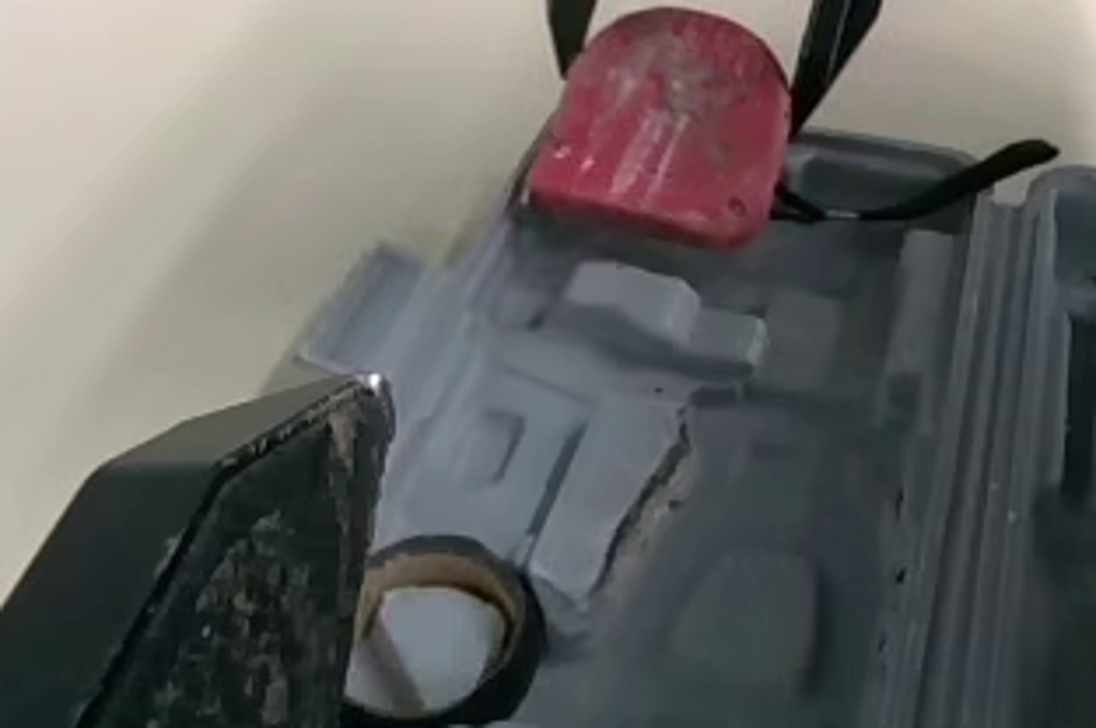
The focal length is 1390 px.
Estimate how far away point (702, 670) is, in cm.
24.7
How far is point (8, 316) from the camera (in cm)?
32.8
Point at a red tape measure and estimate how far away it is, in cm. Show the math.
Position in the image: (663, 127)
Opposite edges: (561, 96), (786, 147)
Apparent size = sqrt((786 - 561)**2 + (147 - 96)**2) = 231 px
Physical size ~ 5.5 cm
Depth = focal length * physical size / apparent size = 1390 * 5.5 / 231 = 33.1 cm
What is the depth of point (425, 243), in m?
0.35
